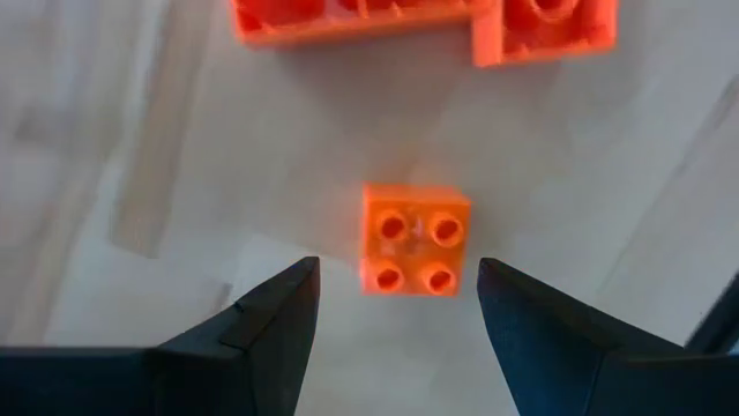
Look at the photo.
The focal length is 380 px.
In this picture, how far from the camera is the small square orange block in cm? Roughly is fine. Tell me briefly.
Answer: The z-distance from the camera to the small square orange block is 12 cm.
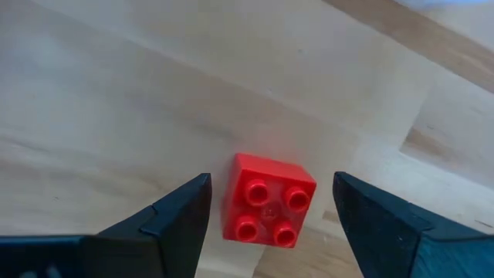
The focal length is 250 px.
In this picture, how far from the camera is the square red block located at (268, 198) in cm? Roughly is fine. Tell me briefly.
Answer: The z-distance from the camera to the square red block located at (268, 198) is 9 cm.
